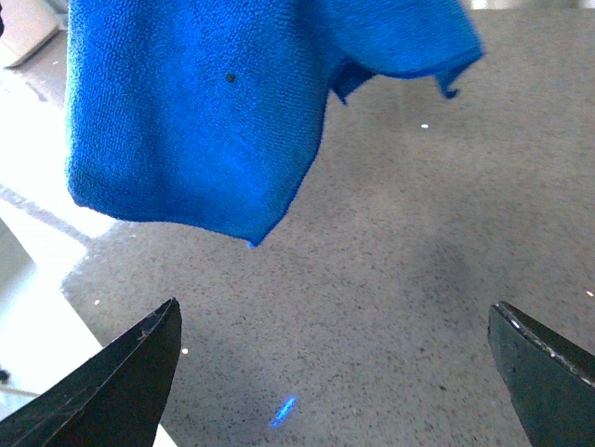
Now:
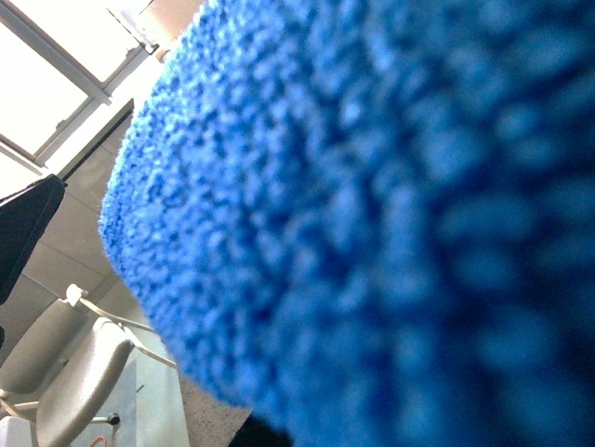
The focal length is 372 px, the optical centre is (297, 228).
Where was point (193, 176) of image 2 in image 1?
out of view
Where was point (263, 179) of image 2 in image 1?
out of view
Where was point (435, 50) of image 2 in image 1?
out of view
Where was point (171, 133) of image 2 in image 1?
out of view
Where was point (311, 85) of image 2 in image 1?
out of view
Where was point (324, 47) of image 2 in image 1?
out of view
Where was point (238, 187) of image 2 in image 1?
out of view
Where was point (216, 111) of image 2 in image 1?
out of view
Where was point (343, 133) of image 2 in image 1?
out of view
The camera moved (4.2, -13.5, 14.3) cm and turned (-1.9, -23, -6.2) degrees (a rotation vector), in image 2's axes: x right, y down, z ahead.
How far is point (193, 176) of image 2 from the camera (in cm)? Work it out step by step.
In image 1: out of view, so can't triangulate
Estimated depth ≈ 6.5 cm
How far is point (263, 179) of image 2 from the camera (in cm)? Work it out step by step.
In image 1: out of view, so can't triangulate
Estimated depth ≈ 5.9 cm
